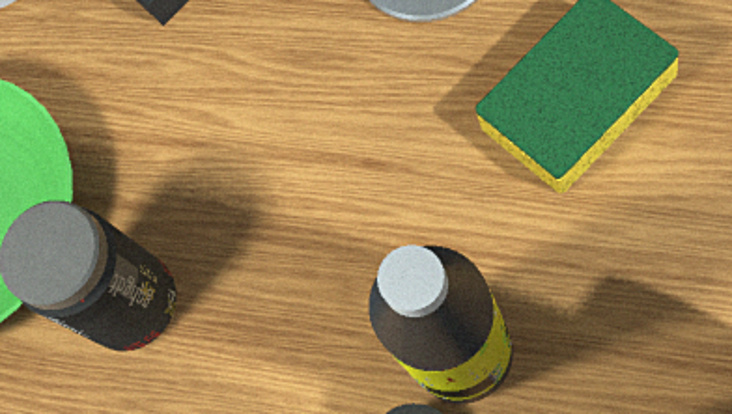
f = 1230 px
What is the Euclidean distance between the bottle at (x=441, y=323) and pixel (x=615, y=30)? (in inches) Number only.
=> 9.4
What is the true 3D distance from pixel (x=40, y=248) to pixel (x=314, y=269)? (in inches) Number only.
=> 6.7
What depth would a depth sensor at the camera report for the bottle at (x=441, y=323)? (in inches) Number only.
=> 22.5
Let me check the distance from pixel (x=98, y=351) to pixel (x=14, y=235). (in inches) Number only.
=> 5.0
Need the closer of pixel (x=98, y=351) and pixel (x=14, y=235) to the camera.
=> pixel (x=14, y=235)
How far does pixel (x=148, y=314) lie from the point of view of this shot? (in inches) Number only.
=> 28.2
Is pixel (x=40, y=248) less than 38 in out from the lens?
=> Yes.
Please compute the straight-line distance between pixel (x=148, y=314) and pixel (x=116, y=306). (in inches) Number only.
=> 1.6
